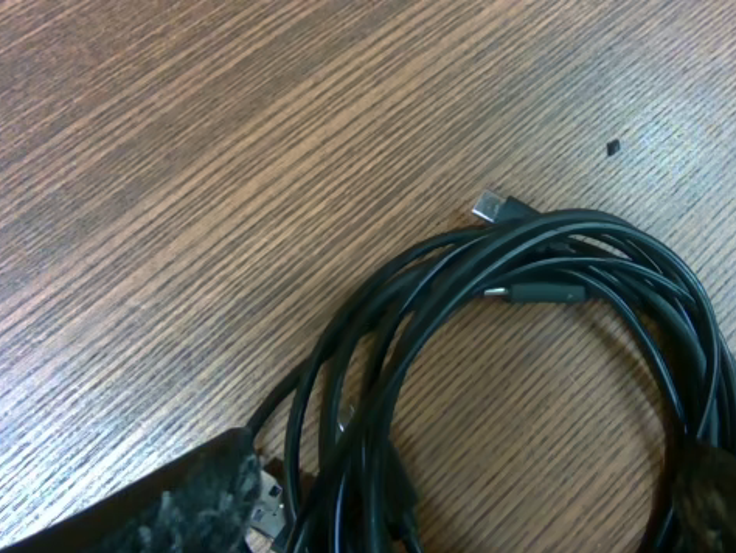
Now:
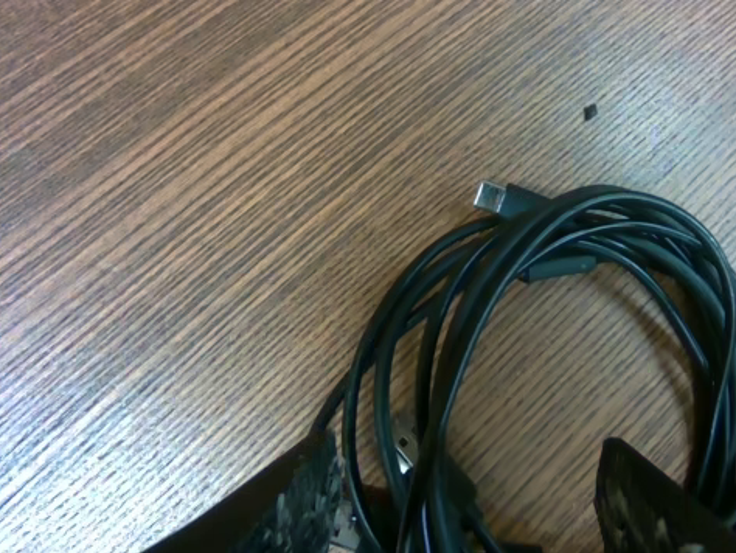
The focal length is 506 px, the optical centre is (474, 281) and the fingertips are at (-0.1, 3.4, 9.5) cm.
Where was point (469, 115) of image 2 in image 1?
[493, 152]
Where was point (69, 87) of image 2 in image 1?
[104, 129]
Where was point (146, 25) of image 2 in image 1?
[180, 68]
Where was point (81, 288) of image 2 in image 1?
[110, 325]
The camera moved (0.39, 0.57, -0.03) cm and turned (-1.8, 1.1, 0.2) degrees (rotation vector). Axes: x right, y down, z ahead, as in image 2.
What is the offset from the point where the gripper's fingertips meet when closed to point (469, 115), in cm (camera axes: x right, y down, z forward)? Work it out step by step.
Match in image 1: (493, 152)
Lens distortion: small
Without the rotation = (493, 152) rotated by (1.8, -1.1, -0.2) degrees = (483, 135)
Shift in y = 135 − 115 = 20 px
Pixels from centre = 135 − 281 = -146 px
Depth = (focal length × move down − pixels from centre × move ahead) / shift = (506 × 0.57 − (-146) × (-0.03)) / 20 = (288.42 − 4.38) / 20 = 284.04 / 20 = 14.2 cm
Right of the camera = (x − centre x) × depth / focal length = (469 − 474) × 14.2 / 506 = -0.1 cm
Down from the camera = (y − centre y) × depth / focal length = (115 − 281) × 14.2 / 506 = -4.7 cm
Offset = (right, down, depth) − fingertips = (-0.1, -4.7, 14.2) − (-0.1, 3.4, 9.5) = (0.0, -8.1, 4.7) cm
Would closing now pinch that exact spot? no
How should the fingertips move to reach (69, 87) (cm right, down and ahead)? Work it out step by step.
Match in image 1: (104, 129)
Lens distortion: small
Without the rotation = (104, 129) rotated by (1.8, -1.1, -0.2) degrees = (84, 110)
Shift in y = 110 − 87 = 23 px
Pixels from centre = 110 − 281 = -171 px
Depth = (focal length × move down − pixels from centre × move ahead) / shift = (506 × 0.57 − (-171) × (-0.03)) / 23 = (288.42 − 5.13) / 23 = 283.29 / 23 = 12.3 cm
Right of the camera ≈ -10.0 cm
Down from the camera ≈ -4.8 cm
Offset = (right, down, depth) − fingertips = (-10.0, -4.8, 12.3) − (-0.1, 3.4, 9.5) = (-9.9, -8.2, 2.8) cm
Would closing now pinch that exact spot? no
